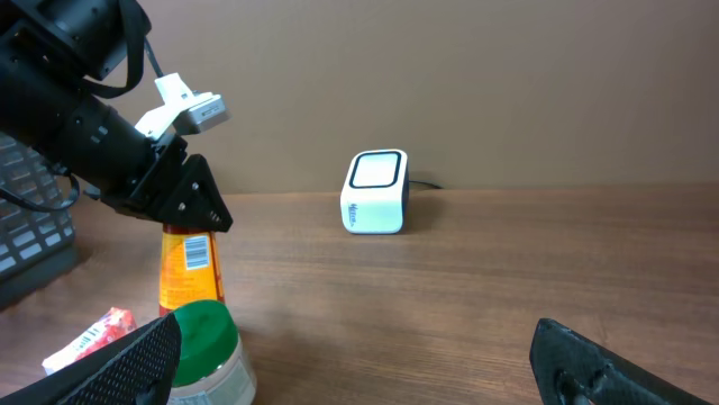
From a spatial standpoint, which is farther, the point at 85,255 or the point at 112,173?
the point at 85,255

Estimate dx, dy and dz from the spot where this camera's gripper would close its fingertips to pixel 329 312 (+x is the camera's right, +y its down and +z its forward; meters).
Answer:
(-0.028, 0.083, 0.293)

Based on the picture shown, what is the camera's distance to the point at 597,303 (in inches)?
13.34

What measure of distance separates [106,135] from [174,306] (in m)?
0.15

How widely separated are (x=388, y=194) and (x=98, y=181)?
32.9 centimetres

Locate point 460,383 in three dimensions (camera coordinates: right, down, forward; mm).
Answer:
(82, 144, 286)

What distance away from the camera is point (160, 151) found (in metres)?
0.29

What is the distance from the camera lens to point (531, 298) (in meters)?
0.36

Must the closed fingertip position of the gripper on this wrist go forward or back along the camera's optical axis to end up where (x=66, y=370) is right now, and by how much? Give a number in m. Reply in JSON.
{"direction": "back", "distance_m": 0.030}

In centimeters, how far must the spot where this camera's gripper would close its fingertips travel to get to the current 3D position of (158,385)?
4.8

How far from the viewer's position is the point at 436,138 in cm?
59.9

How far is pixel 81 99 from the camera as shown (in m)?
0.26

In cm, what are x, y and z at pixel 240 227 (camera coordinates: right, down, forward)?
(-19.6, 4.5, 62.0)

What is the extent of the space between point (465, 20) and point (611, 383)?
53.7 centimetres

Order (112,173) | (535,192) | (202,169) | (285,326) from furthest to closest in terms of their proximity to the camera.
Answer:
(535,192) > (285,326) > (202,169) > (112,173)

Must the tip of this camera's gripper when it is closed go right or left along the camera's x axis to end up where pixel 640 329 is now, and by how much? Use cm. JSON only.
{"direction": "right", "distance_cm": 24.0}

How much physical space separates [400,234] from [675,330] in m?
0.30

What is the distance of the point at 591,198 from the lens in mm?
516

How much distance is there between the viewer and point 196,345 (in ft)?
0.83

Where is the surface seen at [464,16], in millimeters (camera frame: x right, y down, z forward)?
(151, -258, 506)

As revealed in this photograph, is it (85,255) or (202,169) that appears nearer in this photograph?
(202,169)

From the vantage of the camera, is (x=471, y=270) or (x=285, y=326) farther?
(x=471, y=270)

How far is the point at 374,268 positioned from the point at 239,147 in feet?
1.39

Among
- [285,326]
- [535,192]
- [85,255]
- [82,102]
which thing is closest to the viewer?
[82,102]

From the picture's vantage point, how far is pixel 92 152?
0.861 ft

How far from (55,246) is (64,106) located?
0.45 metres

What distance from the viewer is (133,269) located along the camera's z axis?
55.0 cm
